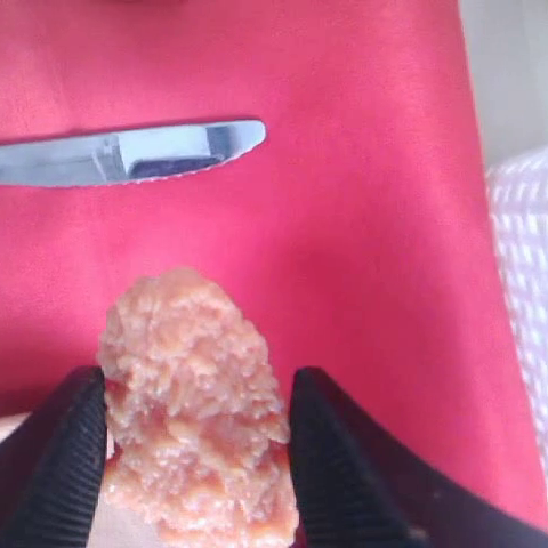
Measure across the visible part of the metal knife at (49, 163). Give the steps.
Real size ~ 1.5 cm
Edge pixels: (46, 141), (52, 186)
Apparent size = sqrt((52 - 46)**2 + (186 - 141)**2) = 45 px
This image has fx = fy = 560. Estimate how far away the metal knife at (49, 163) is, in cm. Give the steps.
Distance from the camera = focal length * real size / apparent size = 560 * 1.5 / 45 = 18.7 cm
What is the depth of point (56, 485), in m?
0.08
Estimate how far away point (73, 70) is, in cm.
18.5
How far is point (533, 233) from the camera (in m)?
0.15
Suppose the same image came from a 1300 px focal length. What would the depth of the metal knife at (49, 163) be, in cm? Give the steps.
Distance from the camera = focal length * real size / apparent size = 1300 * 1.5 / 45 = 43.3 cm
